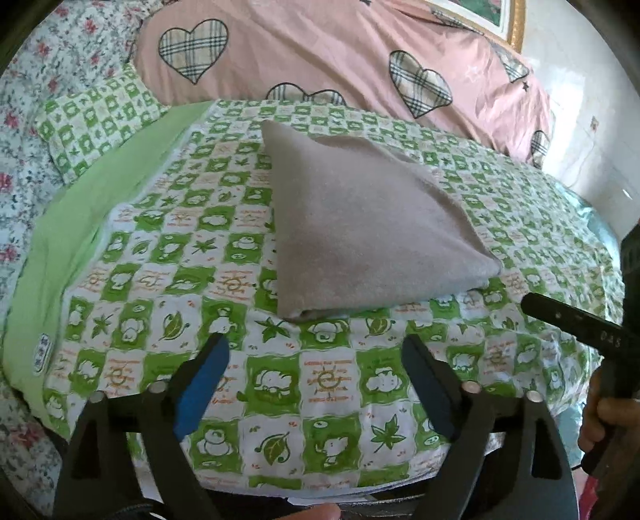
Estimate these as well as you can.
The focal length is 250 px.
depth to the spot at pixel x=321, y=246: 19 centimetres
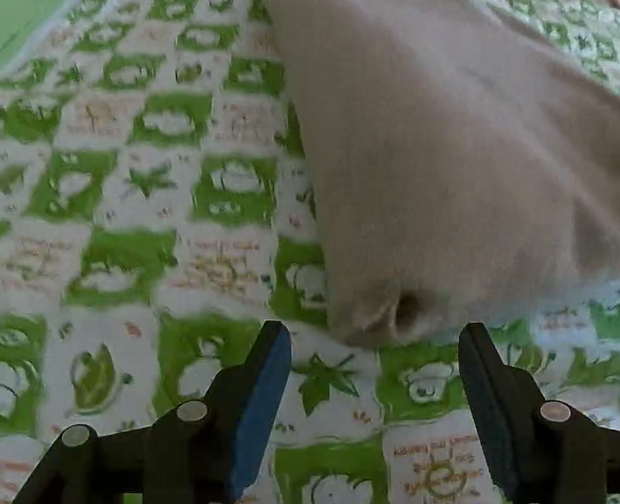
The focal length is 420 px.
depth to the spot at pixel x=310, y=85: 19 centimetres
